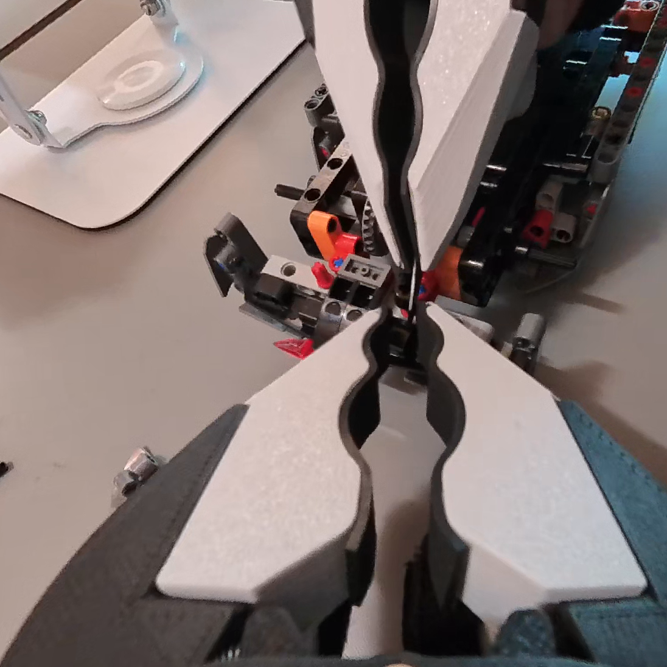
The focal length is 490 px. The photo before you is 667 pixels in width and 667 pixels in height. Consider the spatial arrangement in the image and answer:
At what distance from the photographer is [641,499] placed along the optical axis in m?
0.067

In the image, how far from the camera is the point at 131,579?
0.067 meters

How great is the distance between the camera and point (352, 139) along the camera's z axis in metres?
0.140

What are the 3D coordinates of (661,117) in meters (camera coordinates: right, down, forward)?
(0.160, -0.104, 0.221)

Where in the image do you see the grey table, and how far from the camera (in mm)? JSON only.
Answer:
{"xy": [9, 344], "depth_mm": 274}

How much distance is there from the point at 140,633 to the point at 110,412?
0.602 feet

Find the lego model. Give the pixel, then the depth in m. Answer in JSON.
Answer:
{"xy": [546, 167], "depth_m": 0.167}

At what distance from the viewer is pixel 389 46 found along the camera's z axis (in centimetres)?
13.3

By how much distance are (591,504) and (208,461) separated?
62 millimetres

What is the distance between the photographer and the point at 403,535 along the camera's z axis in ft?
0.525

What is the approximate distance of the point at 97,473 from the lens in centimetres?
21.4

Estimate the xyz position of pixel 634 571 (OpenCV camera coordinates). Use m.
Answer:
(0.040, 0.032, 0.058)

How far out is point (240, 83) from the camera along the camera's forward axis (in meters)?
0.342

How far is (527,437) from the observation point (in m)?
0.081

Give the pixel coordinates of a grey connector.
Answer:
(136, 467)
